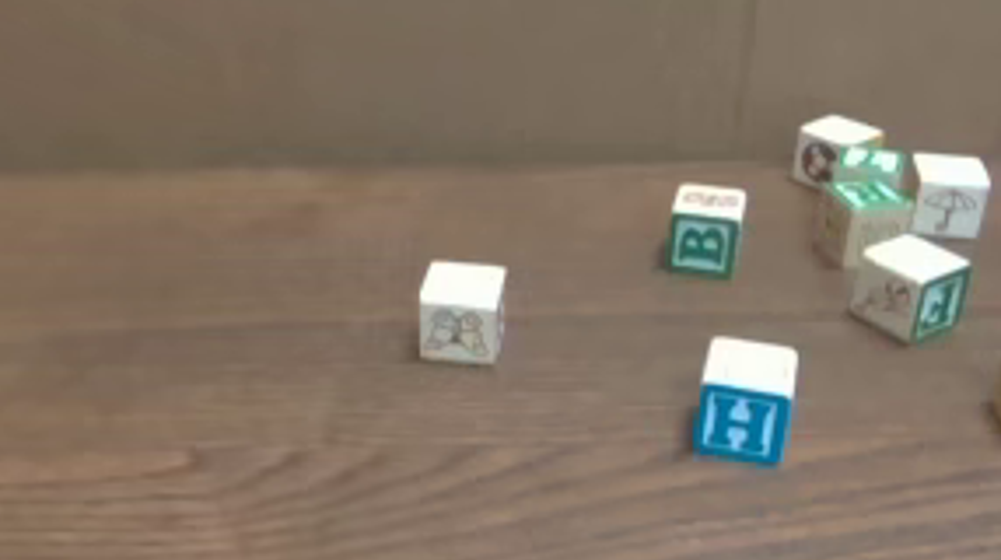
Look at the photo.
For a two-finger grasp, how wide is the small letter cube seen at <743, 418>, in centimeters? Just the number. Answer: 3.0
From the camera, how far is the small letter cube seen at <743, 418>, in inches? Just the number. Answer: 15.2
